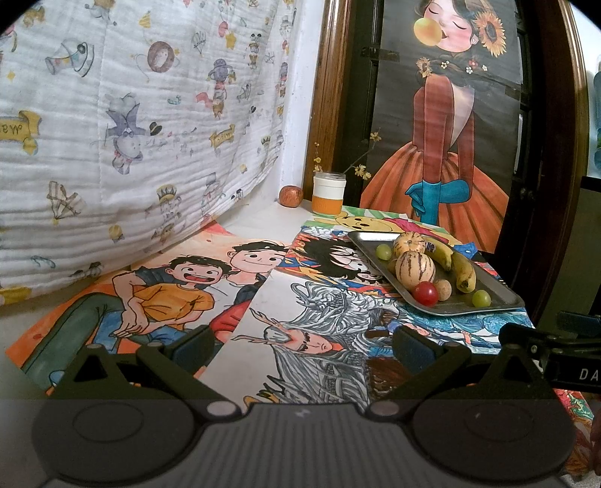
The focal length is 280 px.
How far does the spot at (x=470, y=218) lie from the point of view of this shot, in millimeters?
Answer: Close to 923 mm.
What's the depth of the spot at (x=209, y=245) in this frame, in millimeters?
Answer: 388 mm or so.
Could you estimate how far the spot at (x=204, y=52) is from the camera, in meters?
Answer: I'd say 0.249 m.
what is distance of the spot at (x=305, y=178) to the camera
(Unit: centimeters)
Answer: The spot at (x=305, y=178) sits about 78.2 cm away.
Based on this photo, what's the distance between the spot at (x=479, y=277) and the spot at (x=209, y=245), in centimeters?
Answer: ~42.6 cm
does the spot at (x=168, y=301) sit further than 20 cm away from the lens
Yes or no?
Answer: Yes
